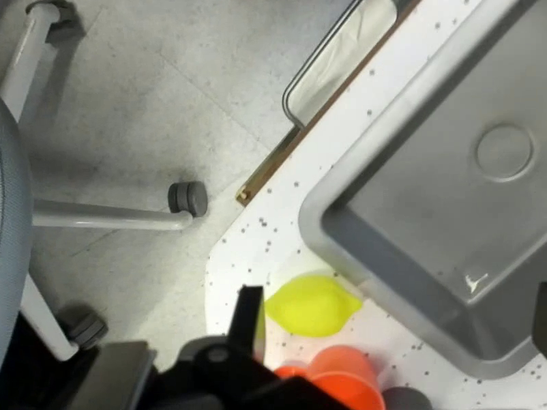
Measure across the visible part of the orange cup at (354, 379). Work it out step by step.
True size ≈ 5.3 cm
Opposite edges: (317, 354), (382, 398)
Size in the image = sqrt((382 - 317)^2 + (398 - 354)^2) = 78 px
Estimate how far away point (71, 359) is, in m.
0.933
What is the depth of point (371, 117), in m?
0.287
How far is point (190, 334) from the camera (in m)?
0.982
